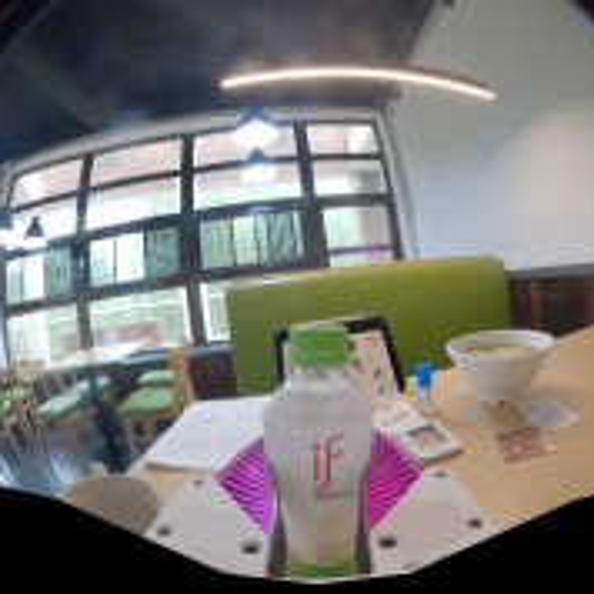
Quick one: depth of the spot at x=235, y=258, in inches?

117.7 in.

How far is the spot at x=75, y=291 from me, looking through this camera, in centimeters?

258.6 cm.

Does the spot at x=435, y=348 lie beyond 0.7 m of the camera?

Yes.

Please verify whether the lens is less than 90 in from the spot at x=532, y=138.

Yes.

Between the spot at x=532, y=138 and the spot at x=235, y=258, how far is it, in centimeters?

279.1 cm.

